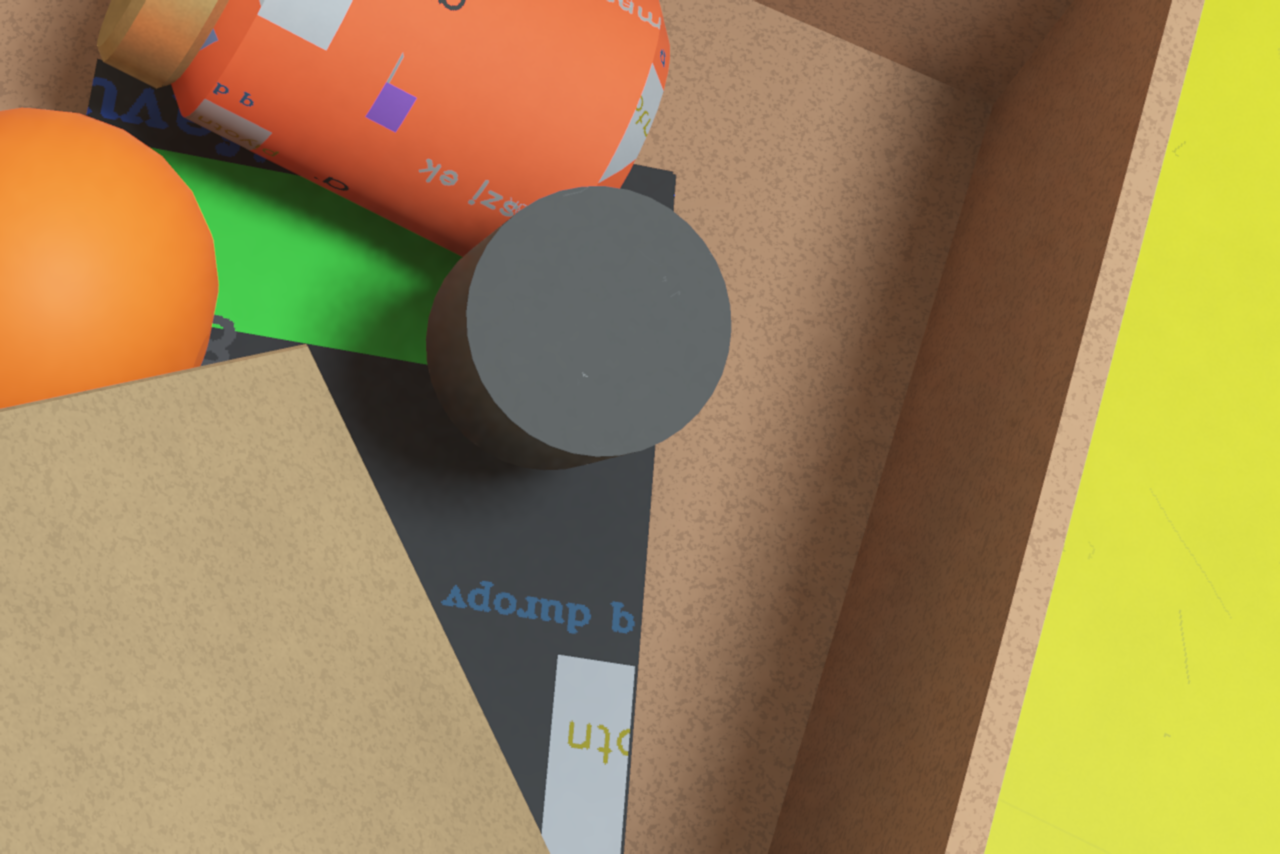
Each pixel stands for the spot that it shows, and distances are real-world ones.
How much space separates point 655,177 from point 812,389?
5.7cm

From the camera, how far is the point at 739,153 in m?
0.55

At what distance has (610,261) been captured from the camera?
424mm

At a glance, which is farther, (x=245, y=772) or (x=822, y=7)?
(x=822, y=7)

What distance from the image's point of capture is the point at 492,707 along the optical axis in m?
0.48

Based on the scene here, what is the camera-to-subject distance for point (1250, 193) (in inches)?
23.20

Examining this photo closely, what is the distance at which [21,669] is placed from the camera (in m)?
0.35

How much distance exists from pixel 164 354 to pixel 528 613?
9.6 cm

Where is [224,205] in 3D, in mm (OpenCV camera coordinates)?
(-85, -45, 502)

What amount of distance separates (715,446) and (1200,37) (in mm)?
177

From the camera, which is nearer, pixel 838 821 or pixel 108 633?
pixel 108 633

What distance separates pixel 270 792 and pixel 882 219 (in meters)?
0.24

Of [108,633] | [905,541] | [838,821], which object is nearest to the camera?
[108,633]

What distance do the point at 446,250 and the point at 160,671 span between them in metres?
0.17

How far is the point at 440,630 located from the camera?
0.41 metres

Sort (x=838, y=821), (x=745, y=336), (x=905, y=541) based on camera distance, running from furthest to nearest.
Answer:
(x=745, y=336), (x=905, y=541), (x=838, y=821)

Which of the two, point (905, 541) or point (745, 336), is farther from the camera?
point (745, 336)

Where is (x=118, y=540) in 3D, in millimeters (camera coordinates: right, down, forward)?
(-79, 17, 370)

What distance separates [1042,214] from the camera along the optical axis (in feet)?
1.58

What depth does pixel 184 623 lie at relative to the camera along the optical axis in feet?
1.22

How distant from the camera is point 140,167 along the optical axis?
0.43 metres

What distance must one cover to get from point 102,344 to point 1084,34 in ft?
0.71

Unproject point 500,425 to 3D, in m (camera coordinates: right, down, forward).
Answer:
(-0.024, 0.000, 0.428)
